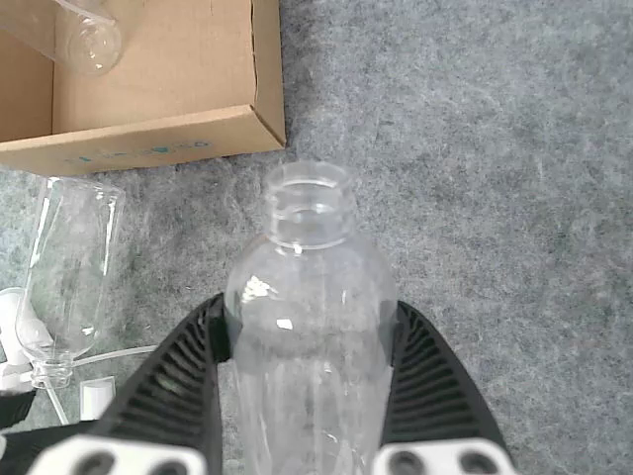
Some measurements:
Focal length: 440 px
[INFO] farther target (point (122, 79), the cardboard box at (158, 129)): Point (122, 79).
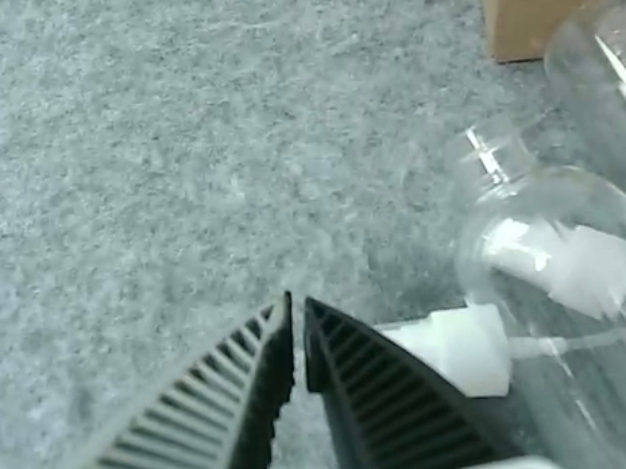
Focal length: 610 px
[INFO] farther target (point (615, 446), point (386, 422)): Point (615, 446).
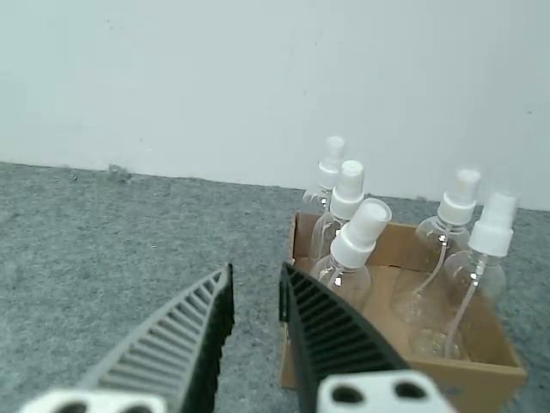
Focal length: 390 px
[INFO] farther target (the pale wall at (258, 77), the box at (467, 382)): The pale wall.
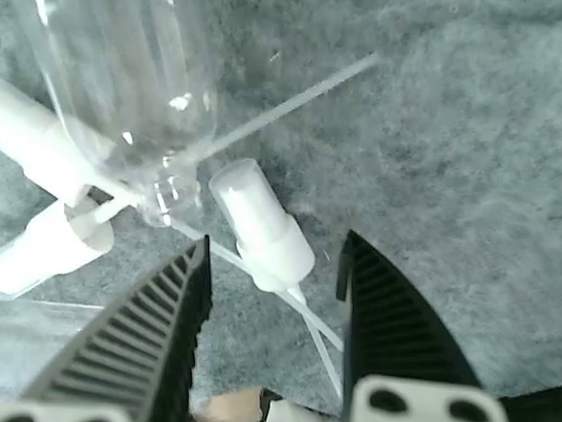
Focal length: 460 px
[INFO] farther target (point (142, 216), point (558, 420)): Point (558, 420).
